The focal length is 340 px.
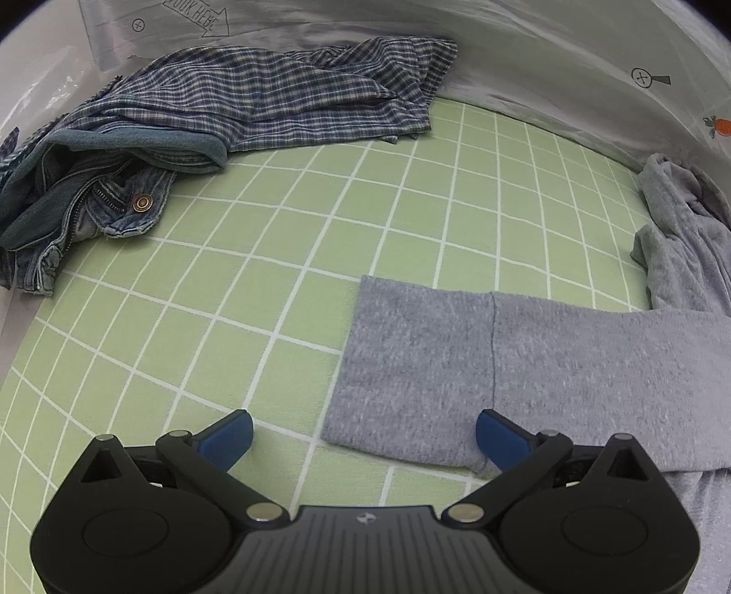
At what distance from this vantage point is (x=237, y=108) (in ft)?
0.800

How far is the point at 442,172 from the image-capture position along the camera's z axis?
0.829 ft

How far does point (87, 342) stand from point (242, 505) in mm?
195

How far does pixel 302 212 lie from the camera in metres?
0.223

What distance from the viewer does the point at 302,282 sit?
0.196 m

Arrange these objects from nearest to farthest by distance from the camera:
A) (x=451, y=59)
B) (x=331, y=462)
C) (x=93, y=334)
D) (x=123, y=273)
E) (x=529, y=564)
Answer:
(x=529, y=564) < (x=331, y=462) < (x=93, y=334) < (x=123, y=273) < (x=451, y=59)

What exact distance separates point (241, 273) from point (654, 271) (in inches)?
11.71

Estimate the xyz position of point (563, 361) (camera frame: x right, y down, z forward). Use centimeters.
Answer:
(11.3, 1.6, 17.2)

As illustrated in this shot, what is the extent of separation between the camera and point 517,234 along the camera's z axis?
224 millimetres

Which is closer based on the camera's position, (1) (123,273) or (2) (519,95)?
(1) (123,273)

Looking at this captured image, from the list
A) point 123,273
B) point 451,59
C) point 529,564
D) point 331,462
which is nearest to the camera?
point 529,564

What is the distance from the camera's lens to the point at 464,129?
0.294 metres

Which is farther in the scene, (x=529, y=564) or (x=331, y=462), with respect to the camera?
(x=331, y=462)

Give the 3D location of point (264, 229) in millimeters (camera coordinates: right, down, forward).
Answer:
(-68, -70, 215)

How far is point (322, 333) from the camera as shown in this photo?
18.1cm

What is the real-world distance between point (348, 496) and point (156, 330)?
0.144 meters

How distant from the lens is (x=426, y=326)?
7.14 inches

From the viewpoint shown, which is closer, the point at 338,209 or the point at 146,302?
the point at 146,302

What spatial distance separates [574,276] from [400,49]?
0.957ft

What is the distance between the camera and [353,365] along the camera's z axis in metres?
0.169

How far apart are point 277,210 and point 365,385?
5.56 inches

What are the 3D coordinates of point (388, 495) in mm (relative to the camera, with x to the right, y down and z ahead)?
(11, 74, 144)

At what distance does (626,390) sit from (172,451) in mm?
228
